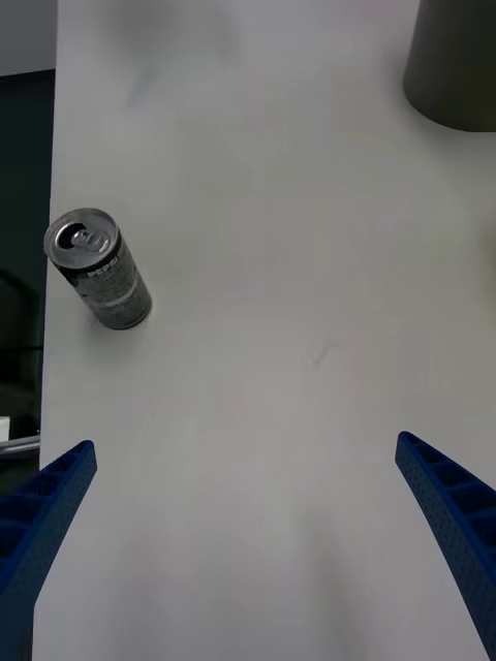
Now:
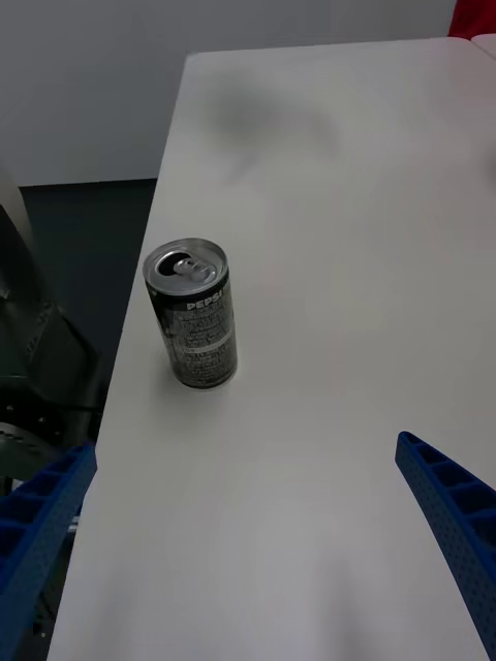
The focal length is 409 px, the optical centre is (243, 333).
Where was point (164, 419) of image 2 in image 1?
[95, 361]
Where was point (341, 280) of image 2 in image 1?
[240, 209]
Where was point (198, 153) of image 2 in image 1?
[91, 71]
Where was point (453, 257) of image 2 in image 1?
[343, 173]
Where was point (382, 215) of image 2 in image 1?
[280, 132]
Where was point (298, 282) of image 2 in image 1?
[200, 216]
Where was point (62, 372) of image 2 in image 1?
[4, 318]
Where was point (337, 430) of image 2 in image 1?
[237, 350]
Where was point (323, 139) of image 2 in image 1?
[222, 41]
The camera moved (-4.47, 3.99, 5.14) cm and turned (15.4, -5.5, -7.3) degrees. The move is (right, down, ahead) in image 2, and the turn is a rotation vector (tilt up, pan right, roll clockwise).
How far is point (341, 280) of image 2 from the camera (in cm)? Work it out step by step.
Match in image 1: (240, 209)
Lens distortion: small
Corrected for the turn = (240, 209) rotated by (-15.4, 5.5, 7.3) degrees = (287, 325)
Disparity in x = 287 - 341 = -54 px
Pixels from centre = 287 - 243 = 44 px
Depth = (focal length * move right - pixels from centre * move ahead) / disparity = (409 * (-4.47) - 44 * 5.14) / (-54) = (-1828.23 - 226.16) / (-54) = -2054.39 / (-54) = 38.0 cm
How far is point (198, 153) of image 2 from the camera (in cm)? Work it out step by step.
Match in image 1: (91, 71)
Lens distortion: too large to triangulate
Depth by eye ≈ 53.9 cm
